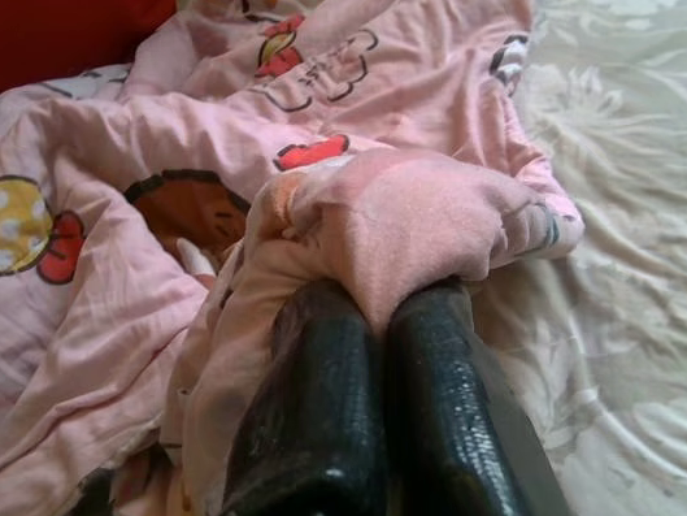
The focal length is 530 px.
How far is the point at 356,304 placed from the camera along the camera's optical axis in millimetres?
76

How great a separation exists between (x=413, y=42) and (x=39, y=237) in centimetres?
41.8

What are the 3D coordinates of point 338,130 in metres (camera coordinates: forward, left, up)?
(0.505, 0.006, 0.125)

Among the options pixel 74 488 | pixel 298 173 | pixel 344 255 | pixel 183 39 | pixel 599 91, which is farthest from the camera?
pixel 183 39

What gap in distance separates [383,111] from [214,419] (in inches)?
17.82

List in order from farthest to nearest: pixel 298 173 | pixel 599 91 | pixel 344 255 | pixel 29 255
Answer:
pixel 599 91, pixel 29 255, pixel 298 173, pixel 344 255

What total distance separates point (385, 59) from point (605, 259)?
311 millimetres

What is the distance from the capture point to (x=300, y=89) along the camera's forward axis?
1.790 feet

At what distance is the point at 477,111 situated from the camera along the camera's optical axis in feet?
1.552

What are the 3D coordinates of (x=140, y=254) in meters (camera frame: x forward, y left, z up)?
(0.387, 0.151, 0.003)

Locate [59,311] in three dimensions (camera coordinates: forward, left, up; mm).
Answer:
(355, 195, -36)

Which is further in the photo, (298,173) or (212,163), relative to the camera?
(212,163)

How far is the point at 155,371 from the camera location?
0.334 metres

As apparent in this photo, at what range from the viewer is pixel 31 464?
0.315 metres

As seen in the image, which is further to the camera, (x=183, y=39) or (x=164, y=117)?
(x=183, y=39)

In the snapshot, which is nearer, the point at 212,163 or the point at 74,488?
the point at 74,488

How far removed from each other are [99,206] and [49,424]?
156 mm

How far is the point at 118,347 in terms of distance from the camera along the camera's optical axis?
34.4 cm

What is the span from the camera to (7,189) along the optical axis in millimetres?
374

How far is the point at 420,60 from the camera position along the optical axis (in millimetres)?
554

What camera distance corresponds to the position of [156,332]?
0.343m

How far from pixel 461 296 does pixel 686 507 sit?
324 millimetres

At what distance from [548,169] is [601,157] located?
0.082 m
